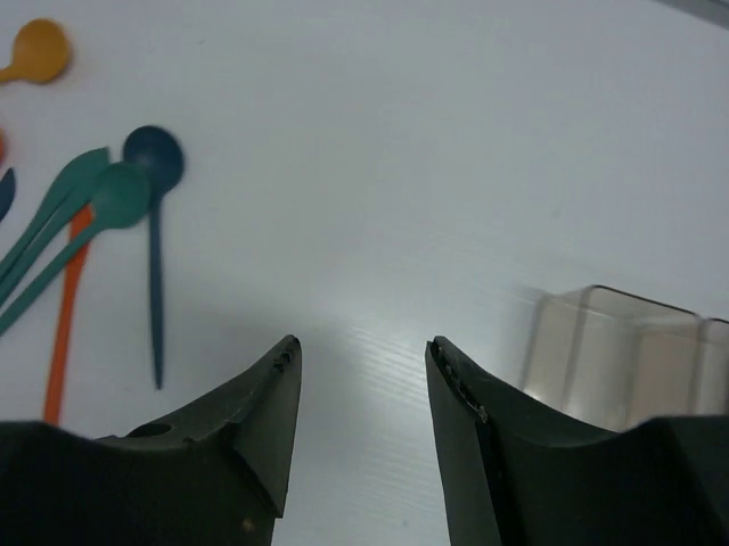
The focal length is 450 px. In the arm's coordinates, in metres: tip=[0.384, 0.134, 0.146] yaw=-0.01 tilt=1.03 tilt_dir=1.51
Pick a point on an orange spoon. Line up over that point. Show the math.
Orange spoon: pixel (84, 216)
Where the gripper would land: (346, 354)
Gap right in the image ~ -0.176 m
Gap up in the image ~ 0.092 m
Image right, in the arm's axes = (cos(yaw), sin(yaw)) = (cos(-0.01), sin(-0.01)) = (1.000, -0.010)
Image up, in the arm's axes = (-sin(yaw), cos(yaw)) = (0.010, 1.000)
Move = gap right * image right + gap up * image up = -0.176 * (1.000, -0.010) + 0.092 * (0.010, 1.000) = (-0.175, 0.094) m
Target = tip + move = (0.384, 0.134) + (-0.175, 0.094) = (0.209, 0.228) m
Length of the move = sqrt((-0.175)**2 + 0.094**2) = 0.199 m
Already lined up (within 0.02 m)? 0.199 >= 0.02, so no
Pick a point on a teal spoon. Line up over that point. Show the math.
Teal spoon: pixel (120, 199)
Where the gripper would land: (346, 354)
Gap right in the image ~ -0.151 m
Gap up in the image ~ 0.101 m
Image right, in the arm's axes = (cos(yaw), sin(yaw)) = (cos(-0.01), sin(-0.01)) = (1.000, -0.010)
Image up, in the arm's axes = (-sin(yaw), cos(yaw)) = (0.010, 1.000)
Move = gap right * image right + gap up * image up = -0.151 * (1.000, -0.010) + 0.101 * (0.010, 1.000) = (-0.150, 0.103) m
Target = tip + move = (0.384, 0.134) + (-0.150, 0.103) = (0.234, 0.237) m
Length of the move = sqrt((-0.150)**2 + 0.103**2) = 0.182 m
Already lined up (within 0.02 m)? 0.182 >= 0.02, so no
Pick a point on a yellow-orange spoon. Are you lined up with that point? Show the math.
Yellow-orange spoon: pixel (41, 46)
Where the gripper would land: (346, 354)
Gap right in the image ~ -0.212 m
Gap up in the image ~ 0.212 m
Image right, in the arm's axes = (cos(yaw), sin(yaw)) = (cos(-0.01), sin(-0.01)) = (1.000, -0.010)
Image up, in the arm's axes = (-sin(yaw), cos(yaw)) = (0.010, 1.000)
Move = gap right * image right + gap up * image up = -0.212 * (1.000, -0.010) + 0.212 * (0.010, 1.000) = (-0.210, 0.214) m
Target = tip + move = (0.384, 0.134) + (-0.210, 0.214) = (0.174, 0.348) m
Length of the move = sqrt((-0.210)**2 + 0.214**2) = 0.300 m
Lined up (within 0.02 m)? 0.300 >= 0.02, so no
